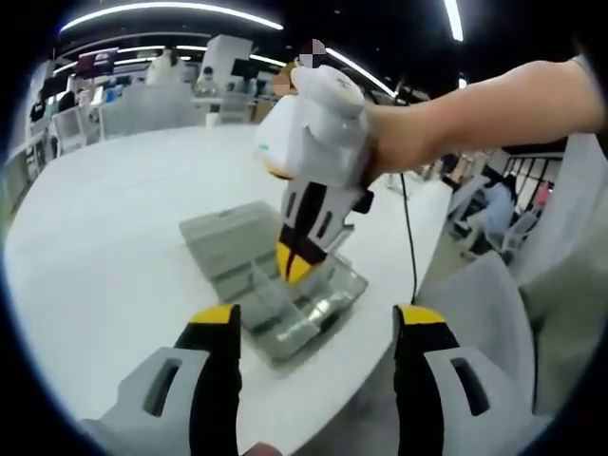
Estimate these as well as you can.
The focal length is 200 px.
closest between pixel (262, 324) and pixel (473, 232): pixel (262, 324)
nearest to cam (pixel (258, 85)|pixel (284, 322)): pixel (284, 322)
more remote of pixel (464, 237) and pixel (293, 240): pixel (464, 237)
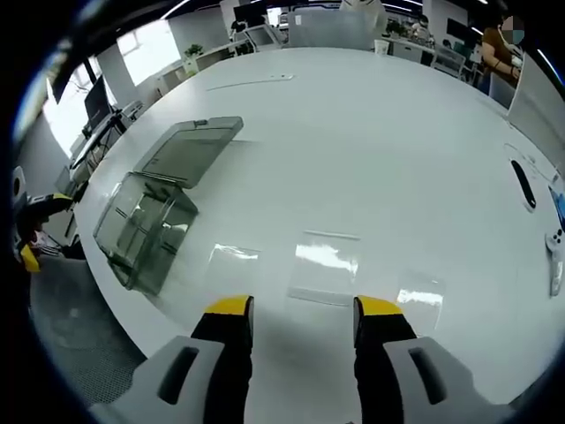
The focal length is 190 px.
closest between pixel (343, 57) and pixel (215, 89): pixel (215, 89)
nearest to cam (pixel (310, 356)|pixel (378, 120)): pixel (310, 356)
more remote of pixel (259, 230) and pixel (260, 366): pixel (259, 230)
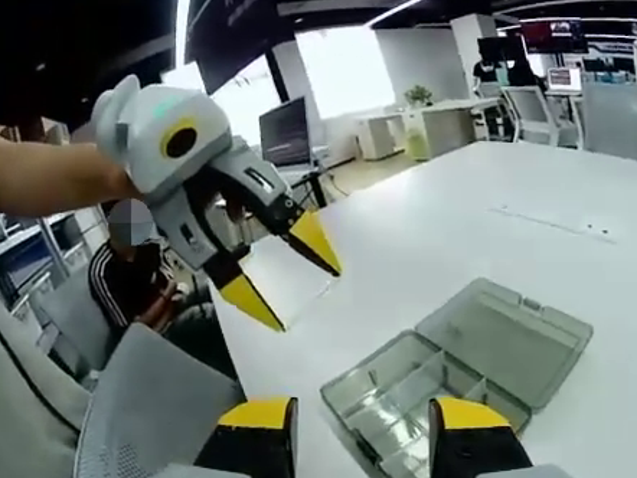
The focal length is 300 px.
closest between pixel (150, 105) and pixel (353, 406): pixel (150, 105)
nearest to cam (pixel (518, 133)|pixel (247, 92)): pixel (518, 133)
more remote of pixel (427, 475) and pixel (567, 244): pixel (567, 244)
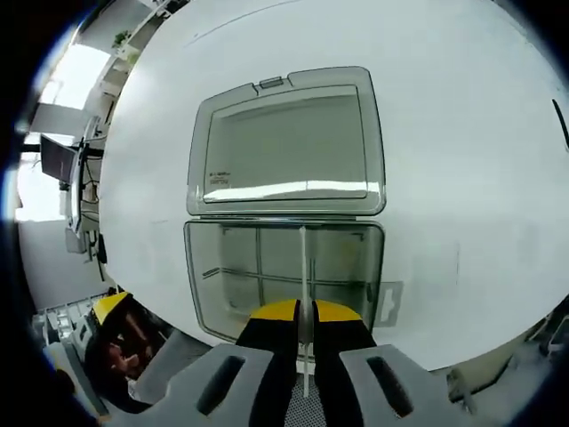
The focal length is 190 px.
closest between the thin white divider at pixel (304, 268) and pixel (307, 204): pixel (307, 204)
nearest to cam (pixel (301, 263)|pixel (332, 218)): pixel (332, 218)
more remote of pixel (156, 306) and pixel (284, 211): pixel (156, 306)
